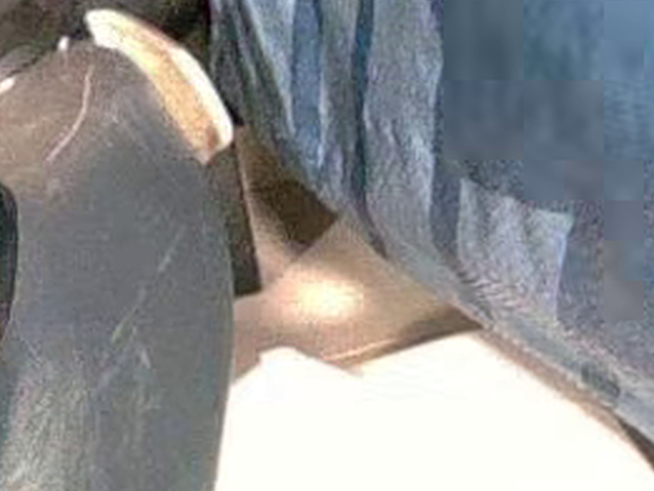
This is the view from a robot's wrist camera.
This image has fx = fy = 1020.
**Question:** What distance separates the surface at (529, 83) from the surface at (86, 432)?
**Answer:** Measured in 3D, the distance from the surface at (529, 83) to the surface at (86, 432) is 13.0 cm.

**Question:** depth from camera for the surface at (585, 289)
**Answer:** The range from the camera to the surface at (585, 289) is 23.3 cm.

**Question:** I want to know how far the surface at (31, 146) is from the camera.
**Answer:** The estimated depth of the surface at (31, 146) from the camera is 17.5 cm.

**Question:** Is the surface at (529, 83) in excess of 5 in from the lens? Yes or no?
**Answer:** yes

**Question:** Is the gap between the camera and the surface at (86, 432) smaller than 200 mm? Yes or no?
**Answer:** yes

